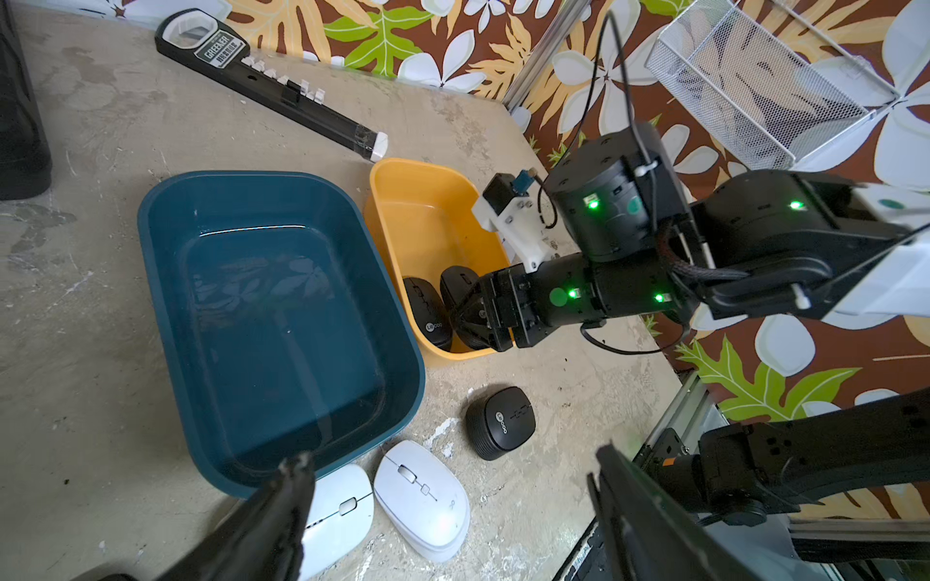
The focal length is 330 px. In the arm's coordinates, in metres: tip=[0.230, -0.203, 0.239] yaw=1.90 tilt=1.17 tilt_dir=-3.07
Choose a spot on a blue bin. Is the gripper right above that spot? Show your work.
Blue bin: at (282, 301)
Spot straight below the gripper: (313, 511)
Gap right in the image: about -0.069 m
Gap up in the image: about 0.157 m
Image right, in the arm's axes = (cos(yaw), sin(yaw)) = (cos(1.90), sin(1.90)) = (-0.323, 0.946)
Image up, in the arm's axes = (-sin(yaw), cos(yaw)) = (-0.946, -0.323)
Move = gap right * image right + gap up * image up = -0.069 * (-0.323, 0.946) + 0.157 * (-0.946, -0.323) = (-0.126, -0.116) m
New position = tip + move = (0.230, -0.203) + (-0.126, -0.116) = (0.104, -0.319) m
Distance to move = sqrt((-0.126)^2 + (-0.116)^2) = 0.171 m
Lined up (within 0.02 m)? 0.171 >= 0.02, so no
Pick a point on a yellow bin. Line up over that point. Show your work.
Yellow bin: at (427, 221)
Spot straight below the gripper: (313, 511)
Gap right in the image: about 0.071 m
Gap up in the image: about 0.328 m
Image right, in the arm's axes = (cos(yaw), sin(yaw)) = (cos(1.90), sin(1.90)) = (-0.323, 0.946)
Image up, in the arm's axes = (-sin(yaw), cos(yaw)) = (-0.946, -0.323)
Move = gap right * image right + gap up * image up = 0.071 * (-0.323, 0.946) + 0.328 * (-0.946, -0.323) = (-0.333, -0.039) m
New position = tip + move = (0.230, -0.203) + (-0.333, -0.039) = (-0.103, -0.242) m
Distance to move = sqrt((-0.333)^2 + (-0.039)^2) = 0.335 m
Already lined up (within 0.02 m)? 0.335 >= 0.02, so no
